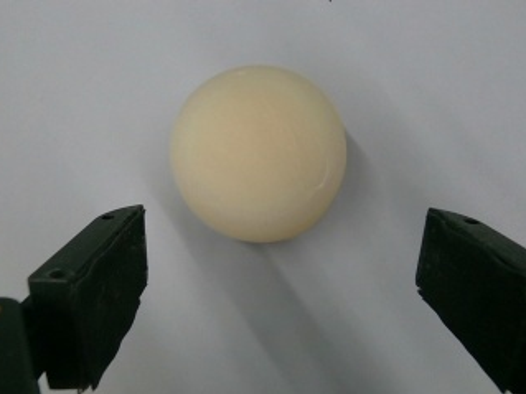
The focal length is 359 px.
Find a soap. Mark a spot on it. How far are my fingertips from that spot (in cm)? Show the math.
Where the fingertips would meet: at (275, 224), depth ≈ 11.2 cm
Soap: at (259, 154), depth ≈ 12.3 cm
Forward = object depth - fingertip depth = 12.3 - 11.2 = 1.1 cm
Right of the fingertips ≈ -0.4 cm
Down from the fingertips ≈ -2.4 cm
Distance = √(forward² + right² + down²) = √(1.1² + (-0.4)² + (-2.4)²) = 2.7 cm
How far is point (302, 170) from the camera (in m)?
0.12
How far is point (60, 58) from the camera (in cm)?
17.1
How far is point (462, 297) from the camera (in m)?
0.08
